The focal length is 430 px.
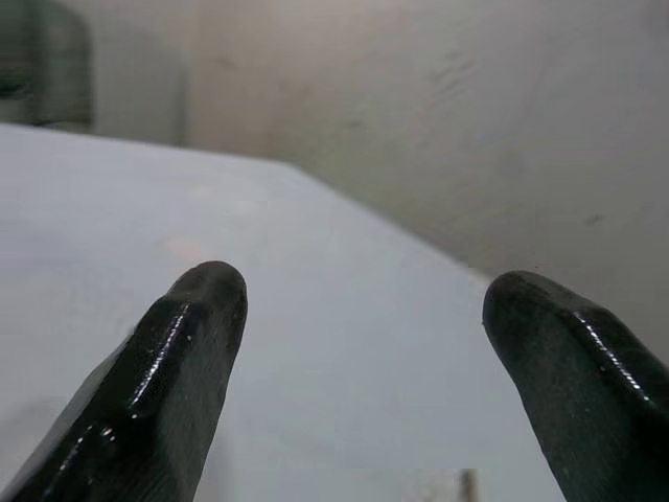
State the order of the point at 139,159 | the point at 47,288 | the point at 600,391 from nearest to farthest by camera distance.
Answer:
the point at 600,391, the point at 47,288, the point at 139,159

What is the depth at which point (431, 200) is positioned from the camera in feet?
3.023

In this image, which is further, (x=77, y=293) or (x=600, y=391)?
(x=77, y=293)

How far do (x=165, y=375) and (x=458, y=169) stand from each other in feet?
2.897

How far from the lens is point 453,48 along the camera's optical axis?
886 mm

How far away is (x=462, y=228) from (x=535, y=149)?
0.203 meters

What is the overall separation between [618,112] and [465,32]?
0.333 metres

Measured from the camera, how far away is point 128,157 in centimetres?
79.2

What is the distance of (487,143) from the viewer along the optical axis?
0.844 meters

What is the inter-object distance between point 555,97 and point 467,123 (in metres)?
0.164

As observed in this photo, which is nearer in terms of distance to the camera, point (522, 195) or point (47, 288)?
point (47, 288)

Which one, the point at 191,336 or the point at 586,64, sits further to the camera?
the point at 586,64

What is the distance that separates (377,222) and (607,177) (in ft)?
1.444

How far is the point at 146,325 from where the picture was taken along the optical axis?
2.72 inches

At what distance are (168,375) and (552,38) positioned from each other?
950 millimetres

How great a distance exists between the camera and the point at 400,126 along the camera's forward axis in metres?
0.977

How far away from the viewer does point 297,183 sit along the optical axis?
0.840 meters

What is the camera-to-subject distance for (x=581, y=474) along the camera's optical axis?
6.9 centimetres

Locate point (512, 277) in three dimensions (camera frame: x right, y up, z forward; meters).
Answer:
(0.040, -0.006, 0.099)

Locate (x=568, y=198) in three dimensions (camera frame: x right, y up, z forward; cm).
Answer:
(42.7, 10.0, 79.2)

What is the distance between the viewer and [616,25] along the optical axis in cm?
78.7

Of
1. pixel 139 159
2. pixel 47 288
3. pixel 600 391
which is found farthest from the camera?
pixel 139 159

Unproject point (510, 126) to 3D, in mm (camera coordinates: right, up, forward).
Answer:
(332, 244, 823)
